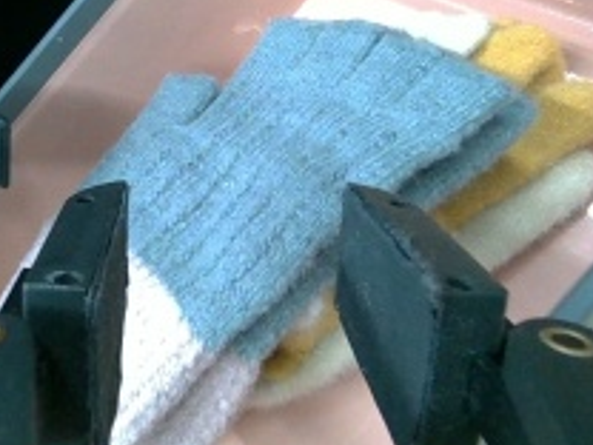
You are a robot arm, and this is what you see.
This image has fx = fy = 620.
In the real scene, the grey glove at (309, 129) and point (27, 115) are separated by 119 millimeters, point to point.
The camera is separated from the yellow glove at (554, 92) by 205 millimeters.
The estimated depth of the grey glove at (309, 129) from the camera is 180 millimeters.
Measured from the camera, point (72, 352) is 69 millimeters away.
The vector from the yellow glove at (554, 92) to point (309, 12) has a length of 124 millimeters.
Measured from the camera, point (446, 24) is 225 millimeters away.
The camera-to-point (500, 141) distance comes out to 173 millimeters.
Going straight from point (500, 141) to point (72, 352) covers 134 millimeters.
